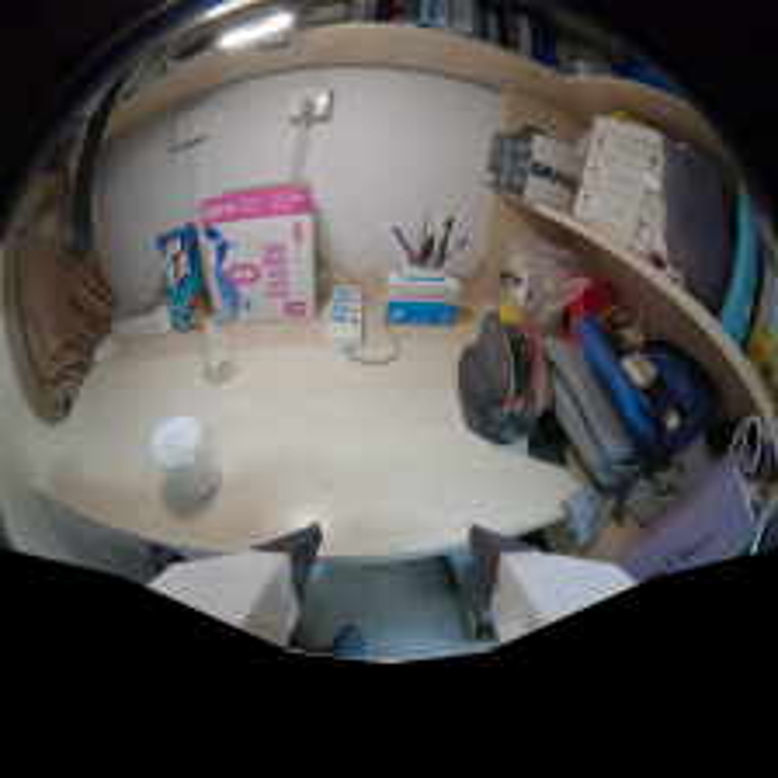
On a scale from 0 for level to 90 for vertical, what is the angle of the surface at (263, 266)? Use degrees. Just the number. 90
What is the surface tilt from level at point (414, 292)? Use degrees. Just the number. 87
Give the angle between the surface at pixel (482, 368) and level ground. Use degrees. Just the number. 75
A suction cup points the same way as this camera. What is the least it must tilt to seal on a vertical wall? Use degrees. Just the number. 43
